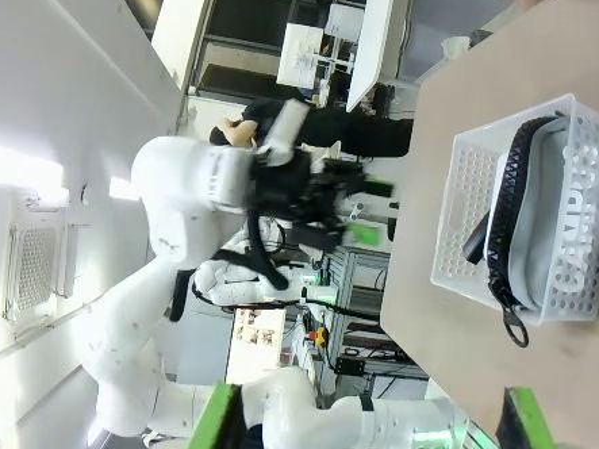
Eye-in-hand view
**For this image, determine the depth of the surface at (66,207). Tell me briefly.**
The camera is 3.02 metres from the surface at (66,207).

**what is distance of the surface at (265,333) to the camera
Tell me briefly.**
The depth is 3.36 metres.

**distance the surface at (440,145) and the surface at (22,75)
Tell me briefly.**
About 2.18 metres, straight-line.

**I'm wondering how far the surface at (541,29) is from the surface at (265,333). Tell me briefly.**
Just about 3.02 metres.

**If I'm looking through this camera, how far away is the surface at (541,29)? Tell me briefly.**
0.58 metres.

**Please verify whether the lens is less than 1 metre from the surface at (544,12). (yes/no)**
Yes

**Could you estimate how far the surface at (34,52) is from the camera? Tell me briefly.**
2.19 metres from the camera.

**Between the surface at (440,145) and the surface at (22,75), which is at greater depth? Tell me briefly.**
That would be the surface at (22,75).

